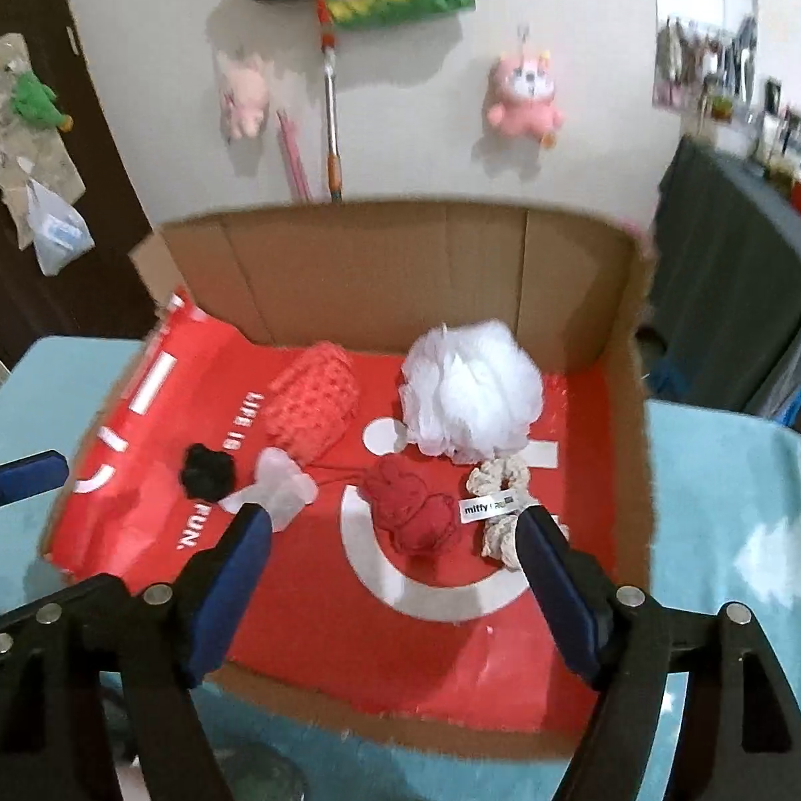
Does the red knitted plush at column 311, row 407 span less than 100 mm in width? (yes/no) Yes.
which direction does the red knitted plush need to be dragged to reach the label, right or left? right
